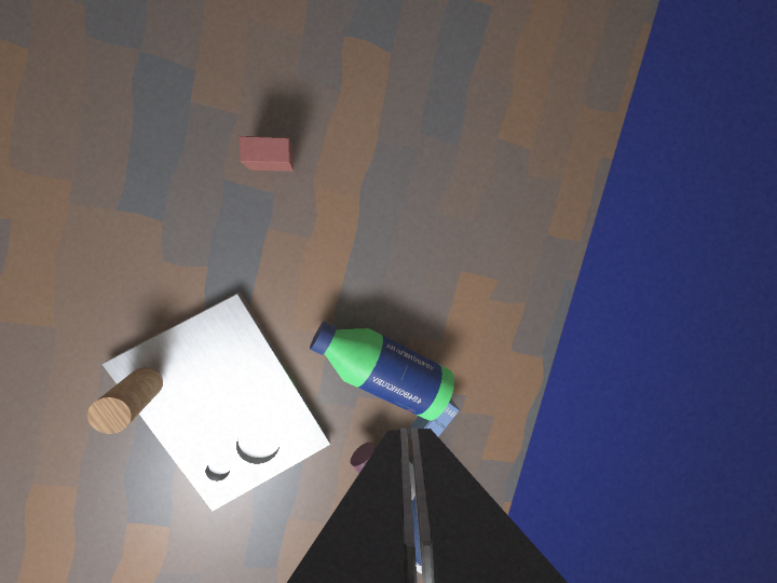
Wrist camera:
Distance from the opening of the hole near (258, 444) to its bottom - 1 centimeter
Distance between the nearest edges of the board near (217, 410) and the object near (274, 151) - 12 centimeters
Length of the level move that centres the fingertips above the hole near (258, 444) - 19 centimeters
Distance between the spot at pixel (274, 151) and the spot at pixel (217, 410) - 25 centimeters
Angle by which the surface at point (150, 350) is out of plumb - 90°
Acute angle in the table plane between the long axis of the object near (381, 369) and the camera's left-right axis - 30°
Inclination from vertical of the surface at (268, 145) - 90°
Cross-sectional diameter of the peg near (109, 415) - 3 centimeters
